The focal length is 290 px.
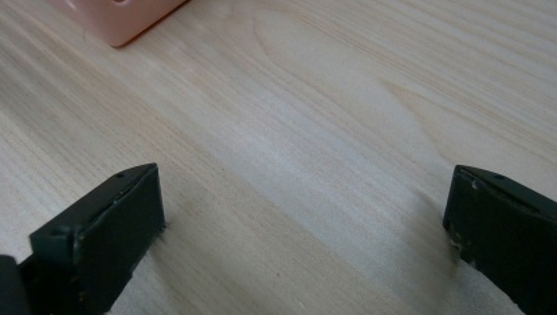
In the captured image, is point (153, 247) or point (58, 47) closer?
point (153, 247)

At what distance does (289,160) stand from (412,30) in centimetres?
9.3

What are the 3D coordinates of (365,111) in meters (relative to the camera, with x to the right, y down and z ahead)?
(0.036, -0.019, 0.121)

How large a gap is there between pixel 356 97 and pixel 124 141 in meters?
0.10

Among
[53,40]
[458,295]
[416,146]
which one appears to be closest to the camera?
[458,295]

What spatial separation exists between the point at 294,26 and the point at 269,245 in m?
0.10

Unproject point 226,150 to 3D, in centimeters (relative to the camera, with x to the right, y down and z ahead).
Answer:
(-2.0, -0.3, 11.4)

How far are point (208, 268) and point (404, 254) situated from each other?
6.5cm

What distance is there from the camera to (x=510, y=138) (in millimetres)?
115

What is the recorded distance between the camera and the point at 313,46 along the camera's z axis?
13.7 centimetres

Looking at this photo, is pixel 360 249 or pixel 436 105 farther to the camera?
pixel 436 105

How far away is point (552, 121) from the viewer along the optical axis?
119 millimetres

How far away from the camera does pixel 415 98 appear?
124 millimetres

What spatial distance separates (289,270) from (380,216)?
0.04 meters

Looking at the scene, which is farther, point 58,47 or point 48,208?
point 58,47

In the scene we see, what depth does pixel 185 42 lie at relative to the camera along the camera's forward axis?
0.454ft

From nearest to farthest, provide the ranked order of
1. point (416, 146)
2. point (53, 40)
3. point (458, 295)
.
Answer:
point (458, 295) < point (416, 146) < point (53, 40)

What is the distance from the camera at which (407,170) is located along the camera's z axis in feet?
0.36

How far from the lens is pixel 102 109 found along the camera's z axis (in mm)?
122

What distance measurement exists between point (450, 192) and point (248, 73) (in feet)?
0.30

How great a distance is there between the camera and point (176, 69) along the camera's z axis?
0.13m

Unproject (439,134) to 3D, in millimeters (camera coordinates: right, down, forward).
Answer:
(64, -9, 116)

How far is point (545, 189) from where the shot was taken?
0.11 m
